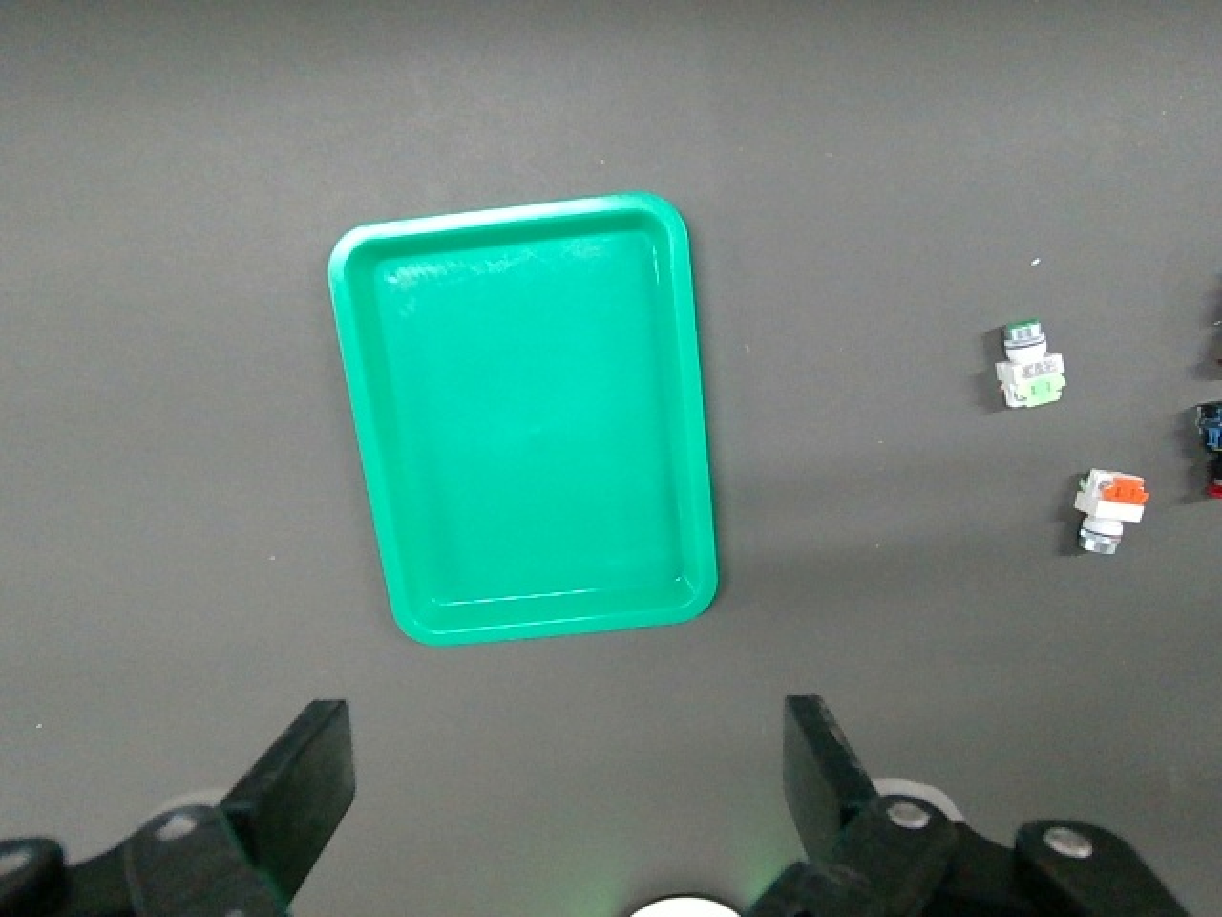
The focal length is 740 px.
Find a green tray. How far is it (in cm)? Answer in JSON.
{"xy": [520, 352], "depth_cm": 57.8}
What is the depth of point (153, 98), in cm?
53.9
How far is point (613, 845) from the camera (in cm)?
68.2
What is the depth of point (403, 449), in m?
0.593
